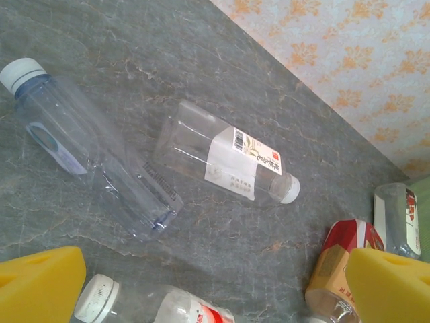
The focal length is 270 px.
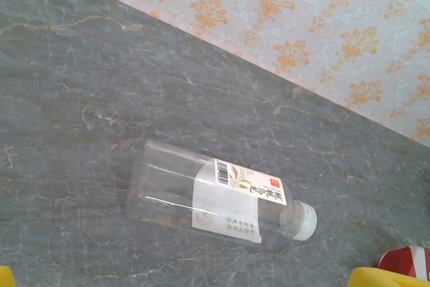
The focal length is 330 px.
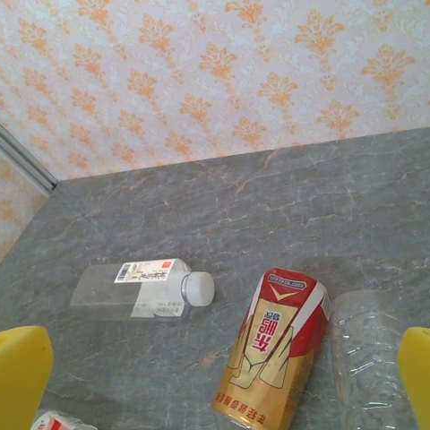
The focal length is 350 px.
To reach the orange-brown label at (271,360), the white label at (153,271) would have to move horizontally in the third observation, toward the right.
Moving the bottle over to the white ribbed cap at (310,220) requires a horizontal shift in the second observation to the right.
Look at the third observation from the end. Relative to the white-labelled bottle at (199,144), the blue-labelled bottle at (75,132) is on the left in the image.
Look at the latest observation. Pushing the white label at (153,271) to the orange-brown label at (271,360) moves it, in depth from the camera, closer
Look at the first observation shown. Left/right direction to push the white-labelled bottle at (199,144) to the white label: left.
